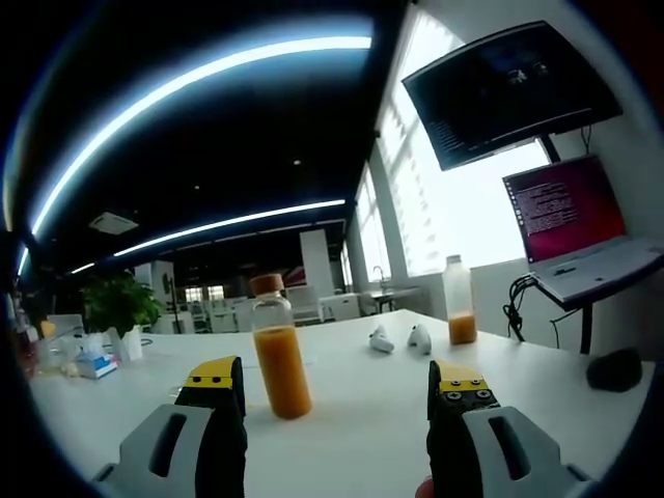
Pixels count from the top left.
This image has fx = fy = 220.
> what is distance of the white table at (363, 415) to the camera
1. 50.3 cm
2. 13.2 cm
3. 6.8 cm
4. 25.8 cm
4.
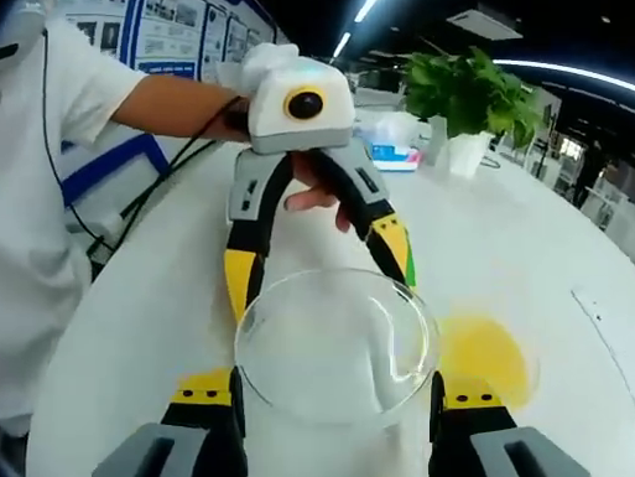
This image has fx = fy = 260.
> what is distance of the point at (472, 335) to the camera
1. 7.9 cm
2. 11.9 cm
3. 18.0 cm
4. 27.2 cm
3.
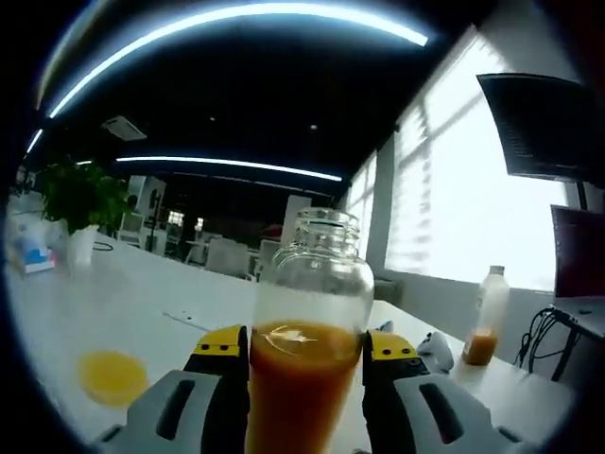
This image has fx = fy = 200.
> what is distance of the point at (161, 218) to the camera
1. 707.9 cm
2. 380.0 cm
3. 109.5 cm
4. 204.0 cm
2.
